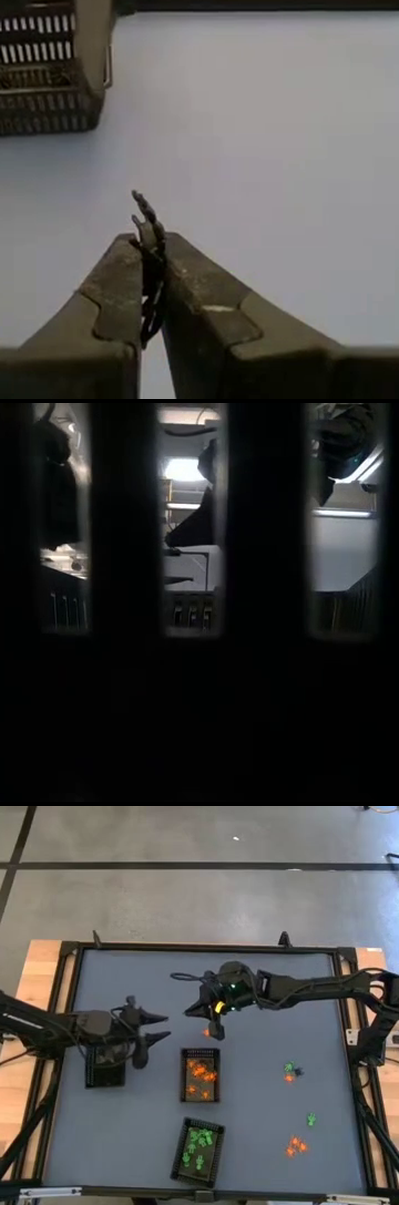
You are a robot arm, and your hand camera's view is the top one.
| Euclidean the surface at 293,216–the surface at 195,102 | 4.8 inches |
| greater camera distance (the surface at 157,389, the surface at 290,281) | The surface at 290,281 |
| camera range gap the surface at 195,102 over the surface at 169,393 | 5.3 inches |
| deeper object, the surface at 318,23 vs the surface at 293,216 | The surface at 318,23 |
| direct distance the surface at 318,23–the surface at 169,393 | 14.2 inches |
